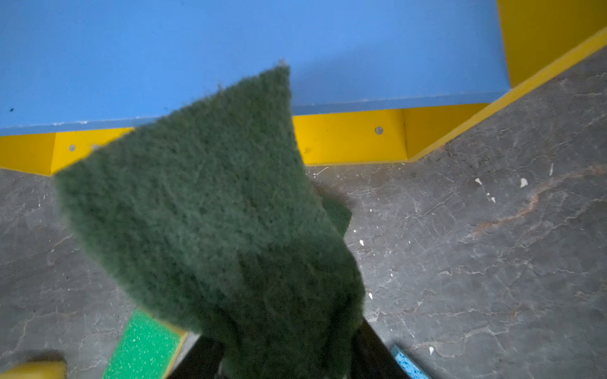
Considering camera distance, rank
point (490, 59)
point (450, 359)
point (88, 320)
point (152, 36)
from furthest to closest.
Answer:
1. point (88, 320)
2. point (450, 359)
3. point (152, 36)
4. point (490, 59)

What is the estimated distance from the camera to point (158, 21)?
15.6 cm

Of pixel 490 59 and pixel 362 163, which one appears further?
pixel 362 163

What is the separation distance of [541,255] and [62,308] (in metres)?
0.594

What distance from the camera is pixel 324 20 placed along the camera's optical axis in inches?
5.53

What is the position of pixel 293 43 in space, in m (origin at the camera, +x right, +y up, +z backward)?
(0.002, 0.090, -0.141)

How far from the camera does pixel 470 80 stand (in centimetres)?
12.4

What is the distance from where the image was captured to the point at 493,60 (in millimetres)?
124

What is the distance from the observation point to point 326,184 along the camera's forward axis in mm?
270

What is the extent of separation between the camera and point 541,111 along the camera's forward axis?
0.831 feet

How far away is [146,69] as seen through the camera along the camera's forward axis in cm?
15.1

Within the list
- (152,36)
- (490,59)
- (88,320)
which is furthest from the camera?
(88,320)

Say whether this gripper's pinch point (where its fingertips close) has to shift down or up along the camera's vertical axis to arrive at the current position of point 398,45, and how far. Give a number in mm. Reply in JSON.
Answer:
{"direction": "up", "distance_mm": 134}

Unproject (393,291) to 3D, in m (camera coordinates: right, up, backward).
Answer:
(0.119, -0.110, -0.245)

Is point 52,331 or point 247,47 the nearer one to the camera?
point 247,47

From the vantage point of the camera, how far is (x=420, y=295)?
0.241m

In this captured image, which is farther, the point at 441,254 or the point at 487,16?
the point at 441,254

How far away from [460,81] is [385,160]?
137 millimetres

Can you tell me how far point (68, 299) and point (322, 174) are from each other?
0.378 m

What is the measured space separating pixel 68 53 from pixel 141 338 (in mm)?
277

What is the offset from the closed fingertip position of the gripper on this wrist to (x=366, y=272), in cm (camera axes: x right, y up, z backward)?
(9.1, -4.2, -15.6)

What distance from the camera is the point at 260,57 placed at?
0.142 metres

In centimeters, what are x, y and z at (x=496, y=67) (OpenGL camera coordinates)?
(12.0, 6.6, -12.3)

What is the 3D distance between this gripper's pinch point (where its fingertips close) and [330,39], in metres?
0.151

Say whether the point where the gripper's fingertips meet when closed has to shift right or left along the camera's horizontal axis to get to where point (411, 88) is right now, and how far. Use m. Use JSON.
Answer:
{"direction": "right", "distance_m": 0.074}

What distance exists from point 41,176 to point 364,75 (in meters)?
0.465

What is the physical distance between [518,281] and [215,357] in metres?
0.322
